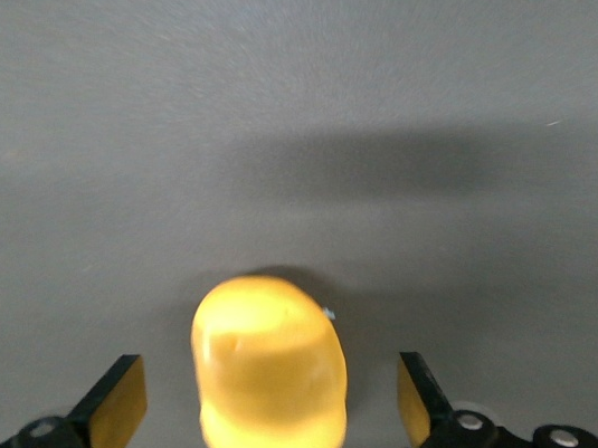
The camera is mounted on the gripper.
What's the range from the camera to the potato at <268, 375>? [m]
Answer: I'd say 0.170 m.
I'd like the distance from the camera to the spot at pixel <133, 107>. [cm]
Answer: The spot at pixel <133, 107> sits about 18.7 cm away.
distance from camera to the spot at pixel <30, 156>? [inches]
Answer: 7.7 in, roughly.
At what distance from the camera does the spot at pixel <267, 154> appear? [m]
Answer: 0.189 m, roughly.
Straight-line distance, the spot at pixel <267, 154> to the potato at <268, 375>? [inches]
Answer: Approximately 3.6 in.
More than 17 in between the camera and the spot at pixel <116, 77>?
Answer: no
